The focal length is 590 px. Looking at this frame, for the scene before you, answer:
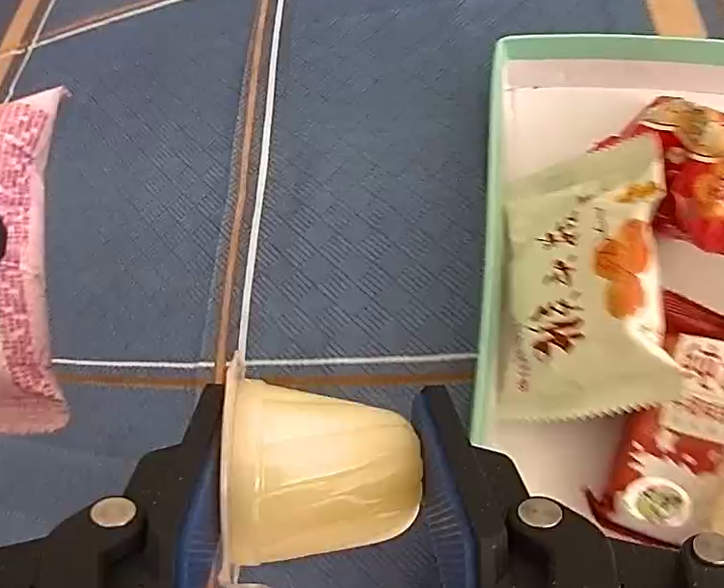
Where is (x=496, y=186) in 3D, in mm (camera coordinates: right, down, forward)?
(48, -37, 204)

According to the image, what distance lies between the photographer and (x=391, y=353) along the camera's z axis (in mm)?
222

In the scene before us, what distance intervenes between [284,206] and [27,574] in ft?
0.679

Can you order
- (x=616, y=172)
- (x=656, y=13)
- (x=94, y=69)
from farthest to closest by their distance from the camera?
(x=94, y=69) → (x=656, y=13) → (x=616, y=172)

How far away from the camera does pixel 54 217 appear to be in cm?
29.1

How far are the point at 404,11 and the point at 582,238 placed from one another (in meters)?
0.160

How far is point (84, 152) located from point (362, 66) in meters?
0.163

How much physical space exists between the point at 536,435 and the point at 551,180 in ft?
0.297

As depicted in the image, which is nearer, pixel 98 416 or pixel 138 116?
pixel 98 416

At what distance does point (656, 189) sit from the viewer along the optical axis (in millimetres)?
174

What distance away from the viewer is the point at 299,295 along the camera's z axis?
240mm

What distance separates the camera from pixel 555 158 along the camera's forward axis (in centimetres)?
22.6

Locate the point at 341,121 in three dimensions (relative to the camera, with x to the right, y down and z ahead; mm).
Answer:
(-9, -78, 261)

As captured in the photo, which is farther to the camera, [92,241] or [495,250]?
[92,241]

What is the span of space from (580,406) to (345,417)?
3.91 inches

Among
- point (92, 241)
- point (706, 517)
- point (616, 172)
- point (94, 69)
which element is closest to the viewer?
point (706, 517)

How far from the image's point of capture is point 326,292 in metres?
0.237

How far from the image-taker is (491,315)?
19.0 cm

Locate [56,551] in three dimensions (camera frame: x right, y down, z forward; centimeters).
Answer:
(-3.8, 3.4, 6.3)

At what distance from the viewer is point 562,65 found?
225 millimetres

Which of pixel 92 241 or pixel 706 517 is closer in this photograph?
pixel 706 517

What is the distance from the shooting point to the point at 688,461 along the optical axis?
0.521 feet

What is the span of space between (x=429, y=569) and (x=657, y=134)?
0.168 metres
